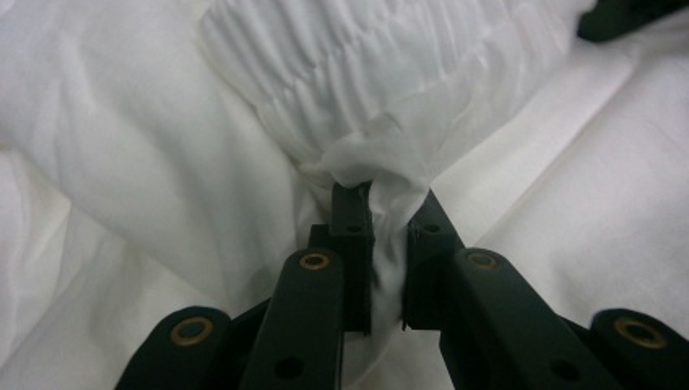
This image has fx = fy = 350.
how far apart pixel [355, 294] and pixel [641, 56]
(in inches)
7.0 inches
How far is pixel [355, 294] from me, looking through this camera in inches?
3.2 inches
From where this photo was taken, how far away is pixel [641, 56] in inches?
6.3 inches
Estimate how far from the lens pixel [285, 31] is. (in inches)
4.3 inches
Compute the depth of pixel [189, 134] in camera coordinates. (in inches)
4.4 inches
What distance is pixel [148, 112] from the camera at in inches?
4.6 inches
